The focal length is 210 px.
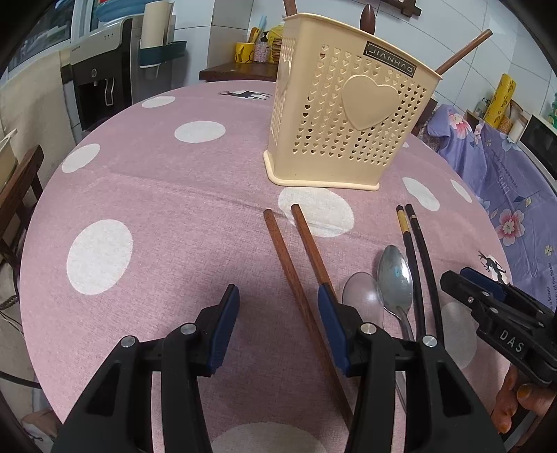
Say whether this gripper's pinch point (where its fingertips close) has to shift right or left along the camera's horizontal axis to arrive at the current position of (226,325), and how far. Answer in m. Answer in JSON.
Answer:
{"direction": "left", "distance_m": 0.022}

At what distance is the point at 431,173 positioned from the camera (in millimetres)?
315

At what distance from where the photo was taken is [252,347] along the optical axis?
11.0 cm

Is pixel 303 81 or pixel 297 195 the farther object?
pixel 297 195

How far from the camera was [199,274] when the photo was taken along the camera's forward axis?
0.433ft

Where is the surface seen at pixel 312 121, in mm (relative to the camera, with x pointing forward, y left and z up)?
(153, -27, 90)

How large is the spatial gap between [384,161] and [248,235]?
15.8 cm

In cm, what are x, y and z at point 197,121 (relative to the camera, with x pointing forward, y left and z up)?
(26.6, 11.9, 16.5)

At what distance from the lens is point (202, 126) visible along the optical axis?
0.836ft

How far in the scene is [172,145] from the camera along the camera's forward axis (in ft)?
0.714

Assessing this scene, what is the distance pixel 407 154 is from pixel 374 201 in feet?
0.737

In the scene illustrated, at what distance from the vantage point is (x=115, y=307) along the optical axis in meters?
0.103

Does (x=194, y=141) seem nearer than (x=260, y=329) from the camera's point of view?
No

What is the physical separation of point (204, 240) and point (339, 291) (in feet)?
0.338

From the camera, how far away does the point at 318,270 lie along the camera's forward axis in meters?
0.145

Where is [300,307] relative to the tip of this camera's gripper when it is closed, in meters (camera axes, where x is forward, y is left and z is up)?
(-0.001, -0.014, -0.012)

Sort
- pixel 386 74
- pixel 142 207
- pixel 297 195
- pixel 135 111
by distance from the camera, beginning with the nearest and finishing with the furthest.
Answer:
1. pixel 386 74
2. pixel 142 207
3. pixel 297 195
4. pixel 135 111

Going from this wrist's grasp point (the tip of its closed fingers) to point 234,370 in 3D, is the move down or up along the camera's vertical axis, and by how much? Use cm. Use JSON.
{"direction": "down", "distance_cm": 4.1}

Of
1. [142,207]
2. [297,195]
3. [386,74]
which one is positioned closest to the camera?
[386,74]

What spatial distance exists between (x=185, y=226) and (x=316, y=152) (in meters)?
0.128

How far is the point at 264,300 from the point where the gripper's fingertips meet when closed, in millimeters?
11

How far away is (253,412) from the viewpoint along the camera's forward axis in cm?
8.6

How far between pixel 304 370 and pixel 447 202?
1.083 feet

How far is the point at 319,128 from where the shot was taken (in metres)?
0.158

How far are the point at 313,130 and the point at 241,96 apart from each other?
29.5cm

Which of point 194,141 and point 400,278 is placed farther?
point 194,141

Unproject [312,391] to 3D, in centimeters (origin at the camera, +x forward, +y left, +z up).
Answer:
(9.8, -1.9, -9.1)
